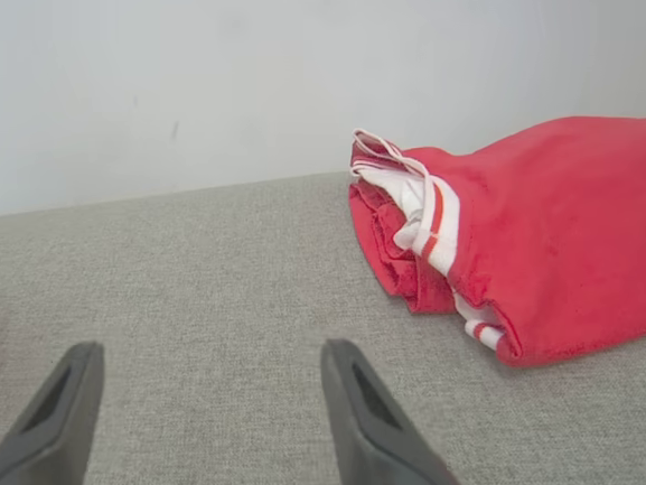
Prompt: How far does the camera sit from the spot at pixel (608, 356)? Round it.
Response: 21 cm.

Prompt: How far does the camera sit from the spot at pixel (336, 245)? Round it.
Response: 29 cm.

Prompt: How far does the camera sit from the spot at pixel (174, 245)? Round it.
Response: 30 cm.

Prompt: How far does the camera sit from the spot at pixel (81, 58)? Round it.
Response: 47 cm.

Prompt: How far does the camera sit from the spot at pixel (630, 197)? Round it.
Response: 26 cm.

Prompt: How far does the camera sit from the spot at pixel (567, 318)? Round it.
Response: 21 cm.

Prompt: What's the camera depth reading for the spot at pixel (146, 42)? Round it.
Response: 47 cm.

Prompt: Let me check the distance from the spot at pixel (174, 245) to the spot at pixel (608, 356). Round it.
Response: 21 cm.

